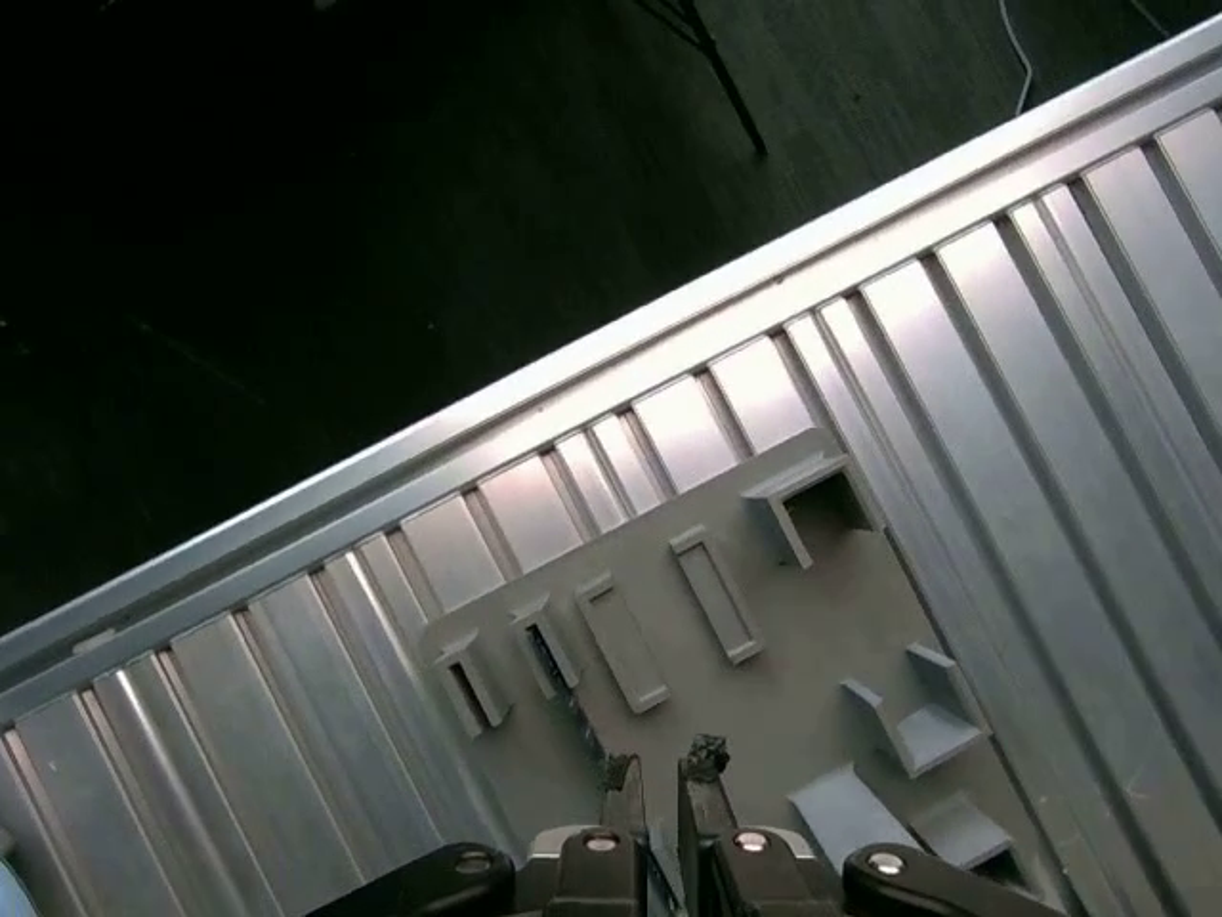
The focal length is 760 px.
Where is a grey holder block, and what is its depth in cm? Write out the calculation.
Pixel: (701, 562)
Opposite edges: (685, 532), (749, 656)
Size in the image = √((749 - 685)² + (656 - 532)²) = 140 px
Physical size ≈ 6.0 cm
Distance = focal length × physical size / size in the image = 760 × 6.0 / 140 = 32.6 cm
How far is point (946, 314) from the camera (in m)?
0.352
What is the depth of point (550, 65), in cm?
119.9
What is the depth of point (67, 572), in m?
1.152
